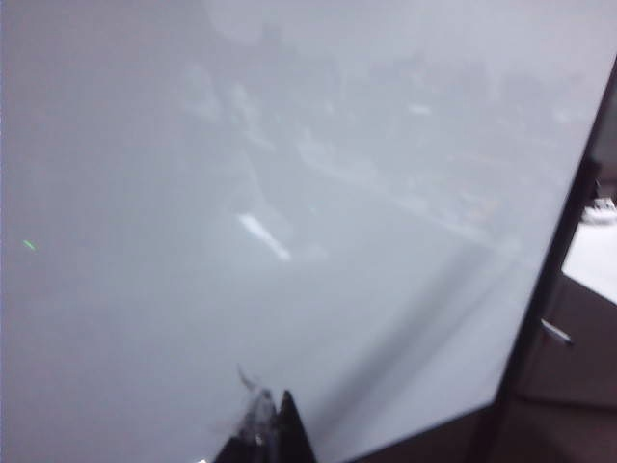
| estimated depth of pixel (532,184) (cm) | 63 |
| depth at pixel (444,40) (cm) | 46 |
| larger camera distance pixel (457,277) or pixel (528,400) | pixel (528,400) |
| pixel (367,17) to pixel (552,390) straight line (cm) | 182 |
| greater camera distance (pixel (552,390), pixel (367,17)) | pixel (552,390) |
